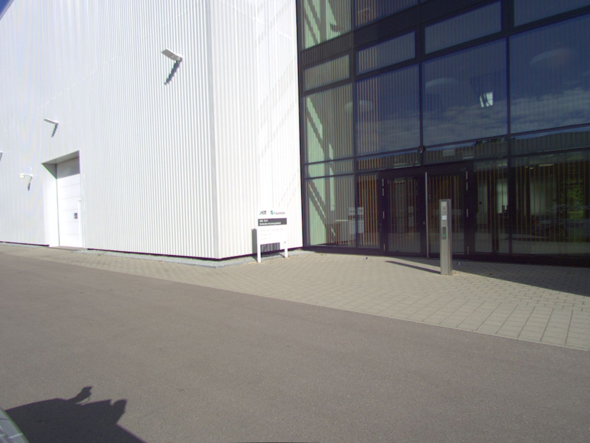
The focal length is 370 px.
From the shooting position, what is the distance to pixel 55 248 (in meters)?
18.7

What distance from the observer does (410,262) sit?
9.59 meters

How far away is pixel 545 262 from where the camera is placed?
8761 mm

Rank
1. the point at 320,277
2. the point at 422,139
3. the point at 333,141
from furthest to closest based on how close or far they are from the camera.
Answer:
the point at 333,141 > the point at 422,139 > the point at 320,277

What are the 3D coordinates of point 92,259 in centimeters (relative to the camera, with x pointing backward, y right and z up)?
(-1244, -702, -129)

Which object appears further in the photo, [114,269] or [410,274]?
[114,269]

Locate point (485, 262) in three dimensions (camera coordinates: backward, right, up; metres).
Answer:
(-9.16, 4.60, -0.96)

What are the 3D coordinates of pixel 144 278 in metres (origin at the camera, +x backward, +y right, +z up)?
(-8.26, -3.44, -1.27)

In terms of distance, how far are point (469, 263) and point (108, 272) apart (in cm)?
900

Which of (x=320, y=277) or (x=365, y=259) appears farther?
(x=365, y=259)

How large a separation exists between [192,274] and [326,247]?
21.9 ft

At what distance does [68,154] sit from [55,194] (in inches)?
159

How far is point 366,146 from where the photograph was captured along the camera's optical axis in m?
11.5

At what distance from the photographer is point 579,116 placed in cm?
822

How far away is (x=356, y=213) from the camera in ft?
39.1

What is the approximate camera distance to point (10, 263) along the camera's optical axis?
41.8 feet

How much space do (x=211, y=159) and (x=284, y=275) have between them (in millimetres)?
4100

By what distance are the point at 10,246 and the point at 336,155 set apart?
20.3 m

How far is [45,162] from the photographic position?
1848 cm

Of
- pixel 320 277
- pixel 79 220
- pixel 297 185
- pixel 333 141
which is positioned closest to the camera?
pixel 320 277

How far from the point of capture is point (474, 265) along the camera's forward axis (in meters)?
8.80

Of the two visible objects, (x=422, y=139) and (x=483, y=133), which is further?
(x=422, y=139)

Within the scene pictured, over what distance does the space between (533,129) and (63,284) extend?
11245 millimetres
